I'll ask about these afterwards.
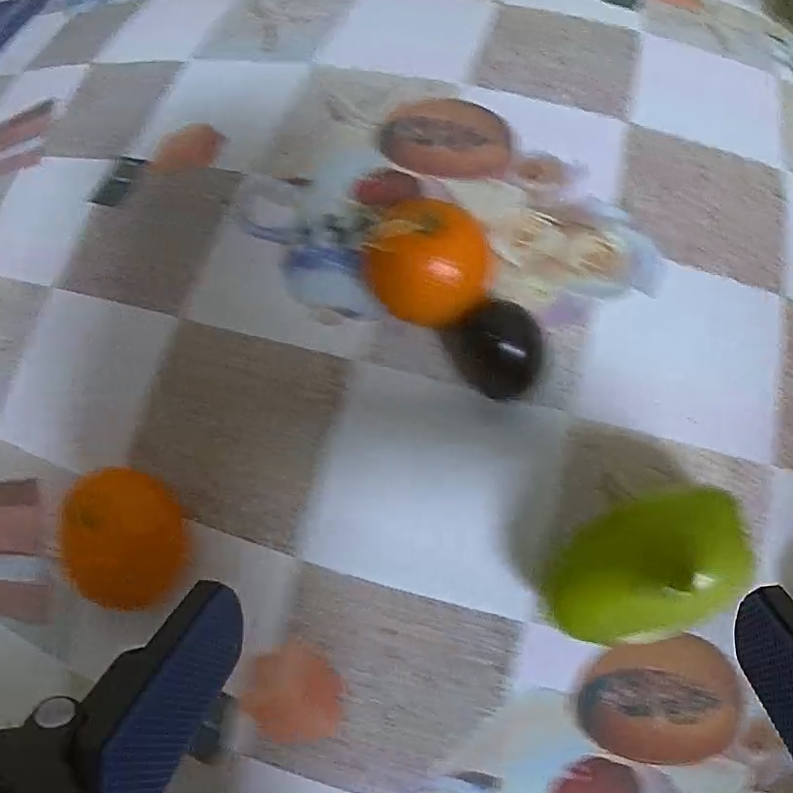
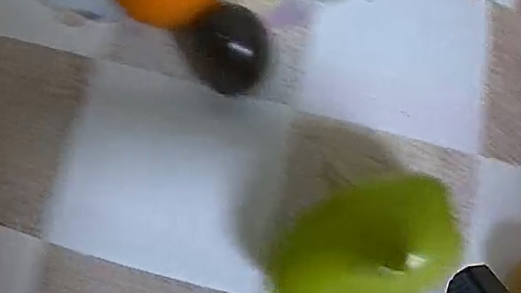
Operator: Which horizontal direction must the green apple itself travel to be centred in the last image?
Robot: Left.
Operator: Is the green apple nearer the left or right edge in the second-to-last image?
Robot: Right.
